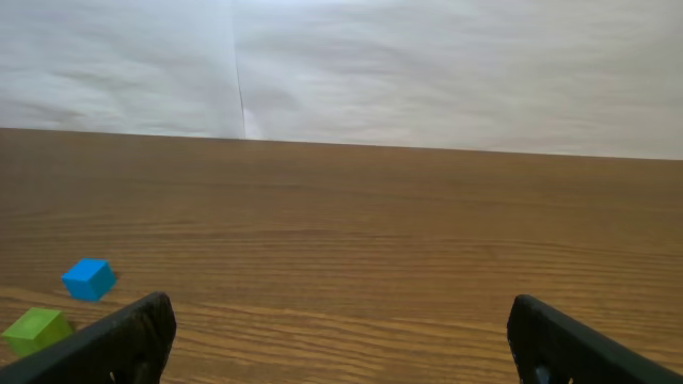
How far ahead of the fingertips, along the approach axis, is the small blue cube at column 89, row 281? Report lengths in meters. Just the number. 0.157
How far ahead of the fingertips, along the approach axis, is the green cube at column 41, row 326? Report lengths in meters. Just the number. 0.106
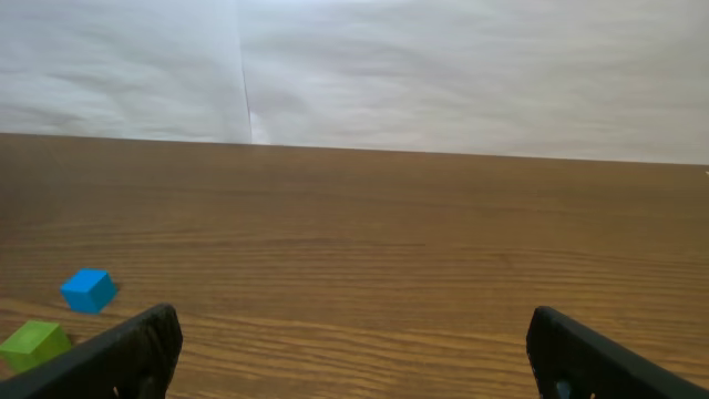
How far ahead of the fingertips, along the approach axis, is the small blue cube at column 90, row 289? Report lengths in meters. Just the number. 0.158
How far ahead of the fingertips, along the approach axis, is the green cube at column 38, row 341? Report lengths in meters. Just the number. 0.104
